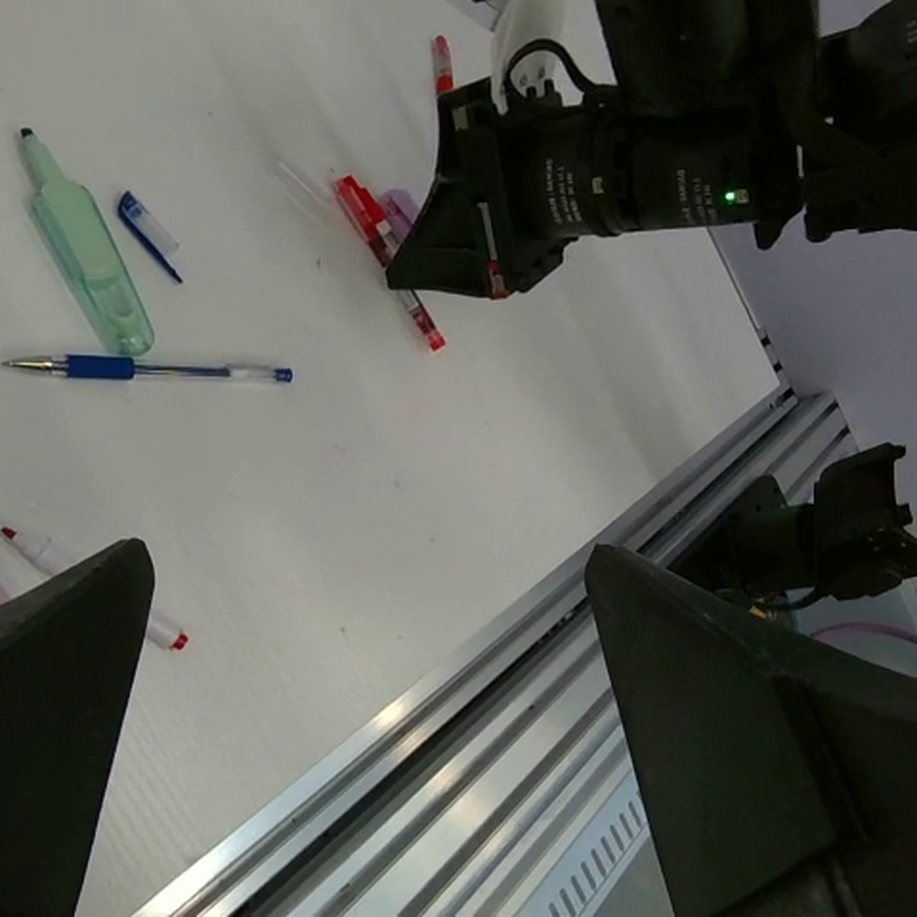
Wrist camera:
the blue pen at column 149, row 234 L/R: left
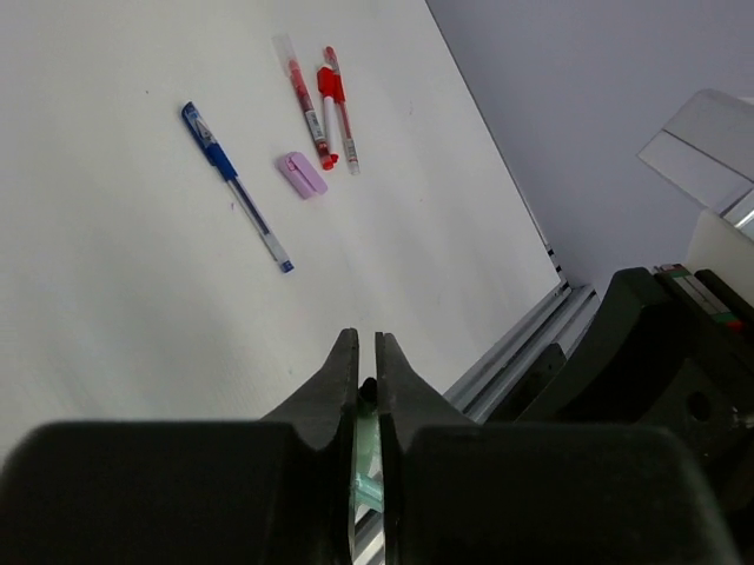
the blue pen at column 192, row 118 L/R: left
